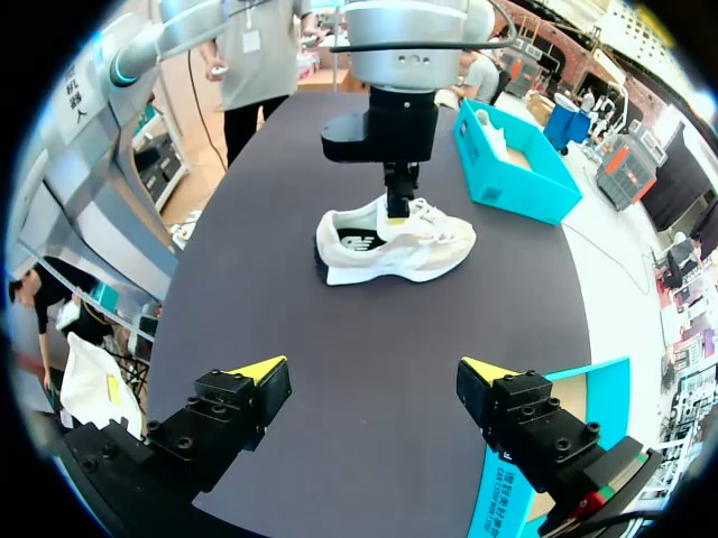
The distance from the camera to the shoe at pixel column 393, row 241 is 0.323 m.
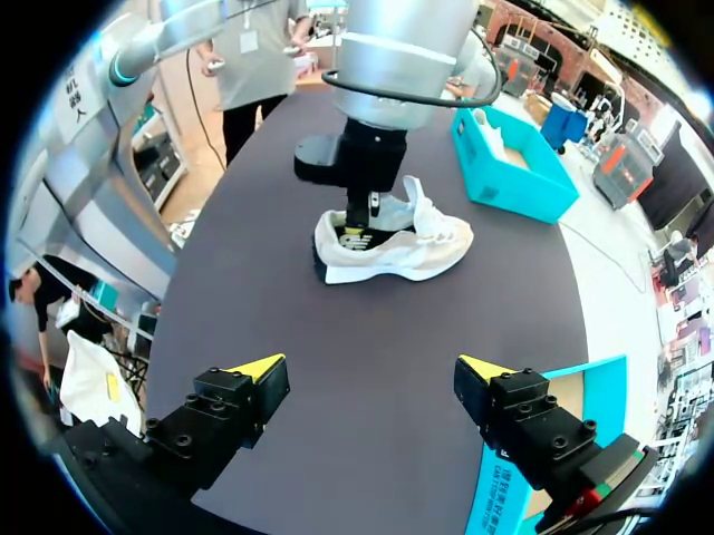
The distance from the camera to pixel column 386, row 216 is 0.374 m.
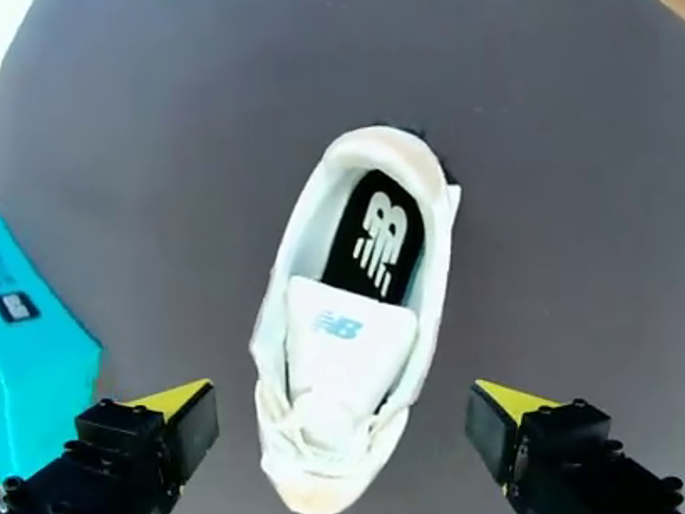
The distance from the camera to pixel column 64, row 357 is 0.278 m.
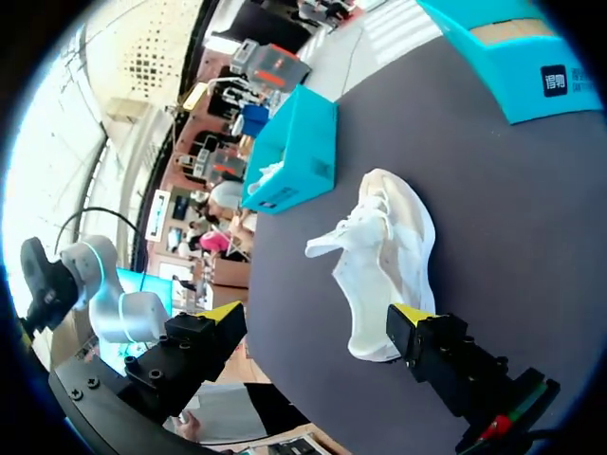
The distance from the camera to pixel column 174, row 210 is 5.371 m.
